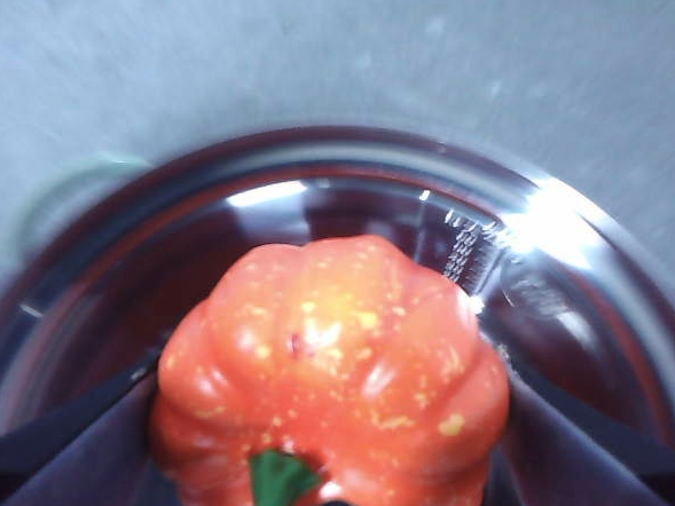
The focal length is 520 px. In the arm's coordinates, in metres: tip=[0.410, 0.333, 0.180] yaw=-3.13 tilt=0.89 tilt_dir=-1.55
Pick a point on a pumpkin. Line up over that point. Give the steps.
Pumpkin: pixel (336, 384)
Going straight down, the gripper lands at: (327, 368)
Gap right in the picture ~ 0.002 m
Gap up in the picture ~ -0.016 m
Picture right, in the arm's axes = (cos(yaw), sin(yaw)) = (cos(-3.13), sin(-3.13)) = (-1.000, -0.012)
Picture up, in the arm's axes = (-sin(yaw), cos(yaw)) = (0.012, -1.000)
Move = gap right * picture right + gap up * picture up = 0.002 * (-1.000, -0.012) + (-0.016) * (0.012, -1.000) = (-0.002, 0.016) m
New position = tip + move = (0.410, 0.333) + (-0.002, 0.016) = (0.408, 0.349) m
Length of the move = sqrt((-0.002)**2 + 0.016**2) = 0.016 m
Lined up to begin with (within 0.02 m)? 0.016 < 0.02, so yes
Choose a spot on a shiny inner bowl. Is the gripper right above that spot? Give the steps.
Shiny inner bowl: pixel (571, 305)
Going straight down, the gripper lands at: (327, 368)
Gap right in the picture ~ 0.087 m
Gap up in the picture ~ 0.038 m
Picture right, in the arm's axes = (cos(yaw), sin(yaw)) = (cos(-3.13), sin(-3.13)) = (-1.000, -0.012)
Picture up, in the arm's axes = (-sin(yaw), cos(yaw)) = (0.012, -1.000)
Move = gap right * picture right + gap up * picture up = 0.087 * (-1.000, -0.012) + 0.038 * (0.012, -1.000) = (-0.087, -0.039) m
New position = tip + move = (0.410, 0.333) + (-0.087, -0.039) = (0.323, 0.294) m
Length of the move = sqrt((-0.087)**2 + (-0.039)**2) = 0.095 m
Lined up (within 0.02 m)? 0.095 >= 0.02, so no
